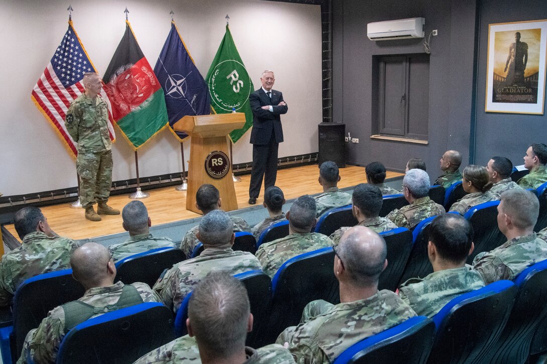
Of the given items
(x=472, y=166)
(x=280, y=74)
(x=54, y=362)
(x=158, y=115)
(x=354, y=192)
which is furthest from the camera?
(x=280, y=74)

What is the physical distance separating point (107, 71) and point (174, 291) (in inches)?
197

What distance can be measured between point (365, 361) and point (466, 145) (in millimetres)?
6420

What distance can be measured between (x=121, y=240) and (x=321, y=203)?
7.63 feet

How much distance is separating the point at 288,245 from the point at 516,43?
538 centimetres

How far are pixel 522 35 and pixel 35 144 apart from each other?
20.2 feet

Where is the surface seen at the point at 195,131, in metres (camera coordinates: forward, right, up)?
(5.63, -0.82, 0.53)

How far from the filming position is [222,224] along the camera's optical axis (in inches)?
103

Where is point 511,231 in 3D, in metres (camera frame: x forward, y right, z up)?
(2.69, 1.19, -0.25)

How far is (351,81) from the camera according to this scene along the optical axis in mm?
9000

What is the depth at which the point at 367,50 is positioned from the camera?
28.3ft

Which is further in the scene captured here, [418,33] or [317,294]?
[418,33]

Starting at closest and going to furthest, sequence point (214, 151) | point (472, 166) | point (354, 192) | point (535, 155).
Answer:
1. point (354, 192)
2. point (472, 166)
3. point (535, 155)
4. point (214, 151)

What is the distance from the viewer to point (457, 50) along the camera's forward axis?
7.38 meters

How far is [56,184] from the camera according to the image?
6.71m

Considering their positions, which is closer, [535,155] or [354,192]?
[354,192]

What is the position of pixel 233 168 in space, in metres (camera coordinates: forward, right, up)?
(8.26, -0.61, 0.20)

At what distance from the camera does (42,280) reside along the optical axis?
260 centimetres

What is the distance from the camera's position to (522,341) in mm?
2414

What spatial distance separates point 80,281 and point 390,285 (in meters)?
1.78

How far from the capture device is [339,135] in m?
8.85

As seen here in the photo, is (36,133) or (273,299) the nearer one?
(273,299)

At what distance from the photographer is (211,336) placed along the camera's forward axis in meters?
1.30
